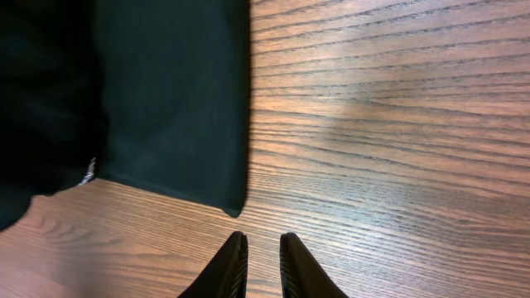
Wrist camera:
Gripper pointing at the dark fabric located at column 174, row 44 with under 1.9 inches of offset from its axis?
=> nope
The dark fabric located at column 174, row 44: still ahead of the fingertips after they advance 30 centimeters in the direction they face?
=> nope
